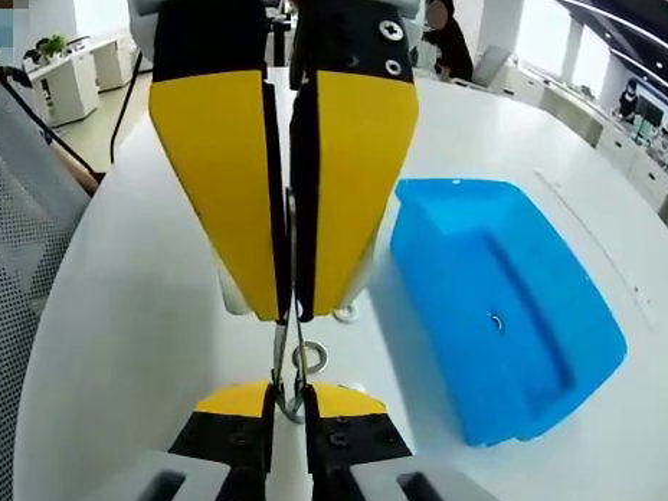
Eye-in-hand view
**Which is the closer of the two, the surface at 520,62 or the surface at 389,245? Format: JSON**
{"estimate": "surface at 389,245"}

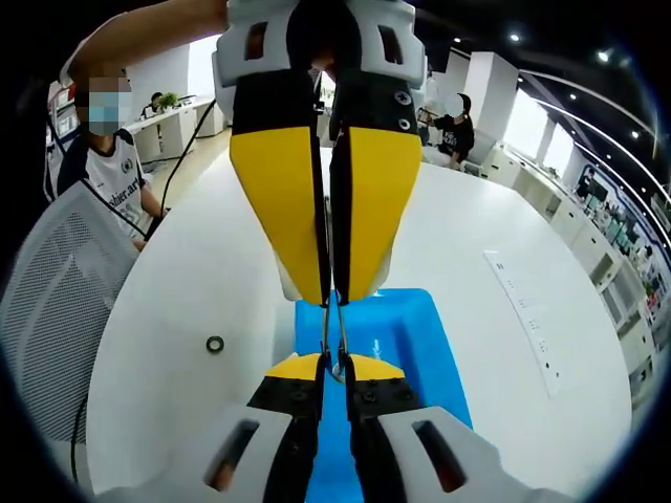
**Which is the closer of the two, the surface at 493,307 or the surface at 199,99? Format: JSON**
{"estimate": "surface at 493,307"}

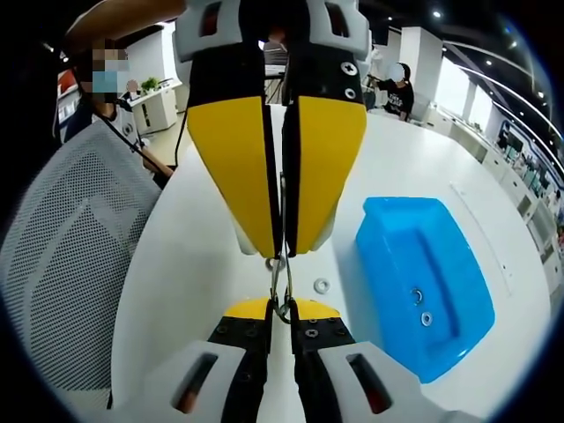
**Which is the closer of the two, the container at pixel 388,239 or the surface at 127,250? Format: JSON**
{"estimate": "container at pixel 388,239"}

